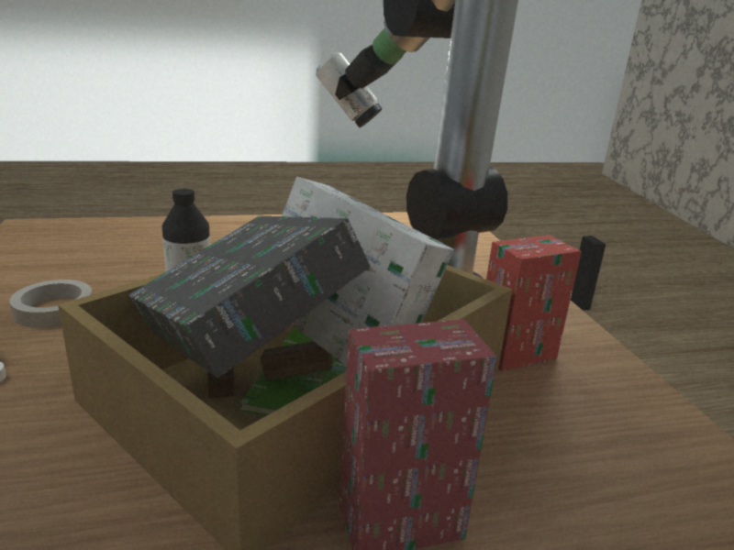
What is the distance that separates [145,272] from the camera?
3.150 feet

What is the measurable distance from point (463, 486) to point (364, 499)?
85mm

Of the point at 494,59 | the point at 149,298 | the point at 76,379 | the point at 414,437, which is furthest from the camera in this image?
the point at 494,59

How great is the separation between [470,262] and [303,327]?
0.317 m

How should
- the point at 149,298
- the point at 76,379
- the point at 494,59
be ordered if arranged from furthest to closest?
1. the point at 494,59
2. the point at 76,379
3. the point at 149,298

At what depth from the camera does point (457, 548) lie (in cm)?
49.9

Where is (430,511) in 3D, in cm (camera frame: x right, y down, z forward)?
(5.2, 19.5, 48.1)

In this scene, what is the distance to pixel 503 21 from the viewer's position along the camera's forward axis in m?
0.726

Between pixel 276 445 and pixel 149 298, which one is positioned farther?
pixel 149 298

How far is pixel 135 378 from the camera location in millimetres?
514

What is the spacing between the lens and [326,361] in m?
0.666

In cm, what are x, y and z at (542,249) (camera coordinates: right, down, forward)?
(21.6, -3.1, 72.0)

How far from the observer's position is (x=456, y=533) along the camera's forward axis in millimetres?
502

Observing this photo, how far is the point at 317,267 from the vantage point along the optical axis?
0.532 m

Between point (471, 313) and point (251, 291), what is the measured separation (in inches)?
10.00

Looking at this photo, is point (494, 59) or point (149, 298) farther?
point (494, 59)

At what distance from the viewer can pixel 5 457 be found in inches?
22.23

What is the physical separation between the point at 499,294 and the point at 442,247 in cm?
11.8

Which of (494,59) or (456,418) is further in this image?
(494,59)

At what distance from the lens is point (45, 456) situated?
0.569m

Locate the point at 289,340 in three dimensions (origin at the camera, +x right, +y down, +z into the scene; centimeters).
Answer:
(-10.1, 8.6, 76.7)

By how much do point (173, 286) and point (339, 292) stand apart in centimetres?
17.3

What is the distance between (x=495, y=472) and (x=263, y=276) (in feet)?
0.998
